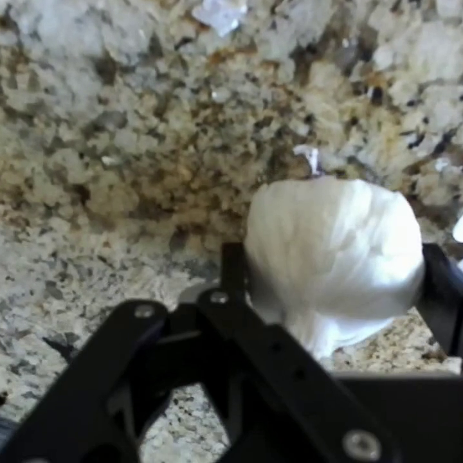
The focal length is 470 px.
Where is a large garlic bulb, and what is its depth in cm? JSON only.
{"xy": [332, 238], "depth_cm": 13.3}
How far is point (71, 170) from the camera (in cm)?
17.0
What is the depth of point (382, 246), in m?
0.136
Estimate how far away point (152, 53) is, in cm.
15.0
